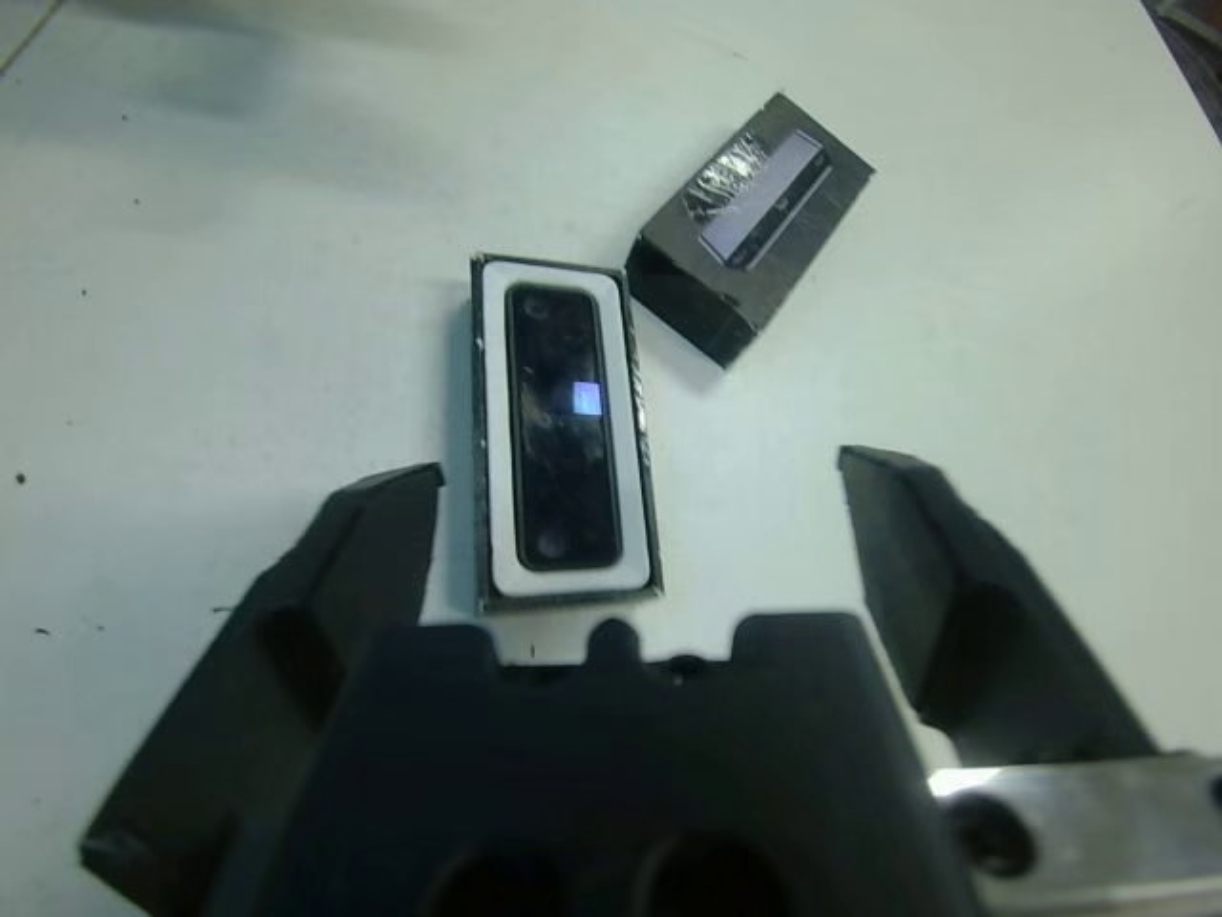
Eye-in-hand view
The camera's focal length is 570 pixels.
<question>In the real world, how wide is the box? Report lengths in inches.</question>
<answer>1.8 inches.</answer>
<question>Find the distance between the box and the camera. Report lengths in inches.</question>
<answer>5.7 inches.</answer>
